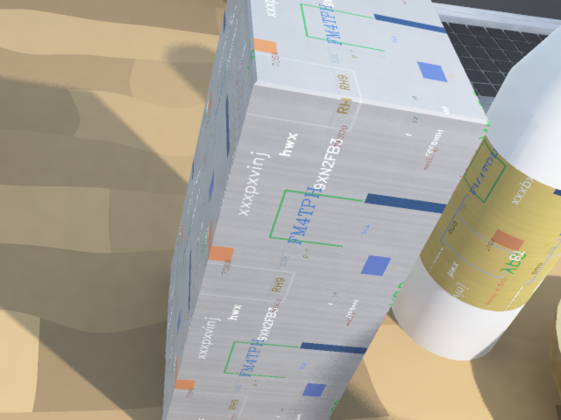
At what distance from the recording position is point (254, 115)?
0.584 ft

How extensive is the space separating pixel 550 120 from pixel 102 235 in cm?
21.8

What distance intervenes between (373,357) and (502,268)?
0.254 feet

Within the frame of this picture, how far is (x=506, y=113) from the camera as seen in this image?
28.3 cm

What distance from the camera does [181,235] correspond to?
1.023 feet

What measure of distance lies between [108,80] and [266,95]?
1.009 feet

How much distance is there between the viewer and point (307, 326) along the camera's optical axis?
0.786 ft

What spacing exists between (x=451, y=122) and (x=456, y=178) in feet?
0.066

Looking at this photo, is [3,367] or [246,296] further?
[3,367]

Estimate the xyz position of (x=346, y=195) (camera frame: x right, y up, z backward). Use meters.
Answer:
(0.019, 0.004, -0.199)

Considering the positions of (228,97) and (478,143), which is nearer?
(478,143)

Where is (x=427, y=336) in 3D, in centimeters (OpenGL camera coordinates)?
(7.3, -6.3, -35.1)

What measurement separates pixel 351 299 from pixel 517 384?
166 mm

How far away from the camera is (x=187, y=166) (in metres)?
0.414

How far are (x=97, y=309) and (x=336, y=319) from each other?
0.442 ft

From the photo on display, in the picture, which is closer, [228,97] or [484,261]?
[228,97]

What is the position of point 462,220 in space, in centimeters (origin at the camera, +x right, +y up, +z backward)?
(8.0, -0.5, -31.2)

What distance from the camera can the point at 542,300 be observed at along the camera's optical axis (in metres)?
0.404

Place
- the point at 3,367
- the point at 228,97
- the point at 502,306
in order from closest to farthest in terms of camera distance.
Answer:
1. the point at 228,97
2. the point at 3,367
3. the point at 502,306

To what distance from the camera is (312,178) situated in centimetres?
19.4

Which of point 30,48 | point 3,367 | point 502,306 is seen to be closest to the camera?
point 3,367

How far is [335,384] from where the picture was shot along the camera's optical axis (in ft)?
0.871

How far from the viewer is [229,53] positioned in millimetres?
228
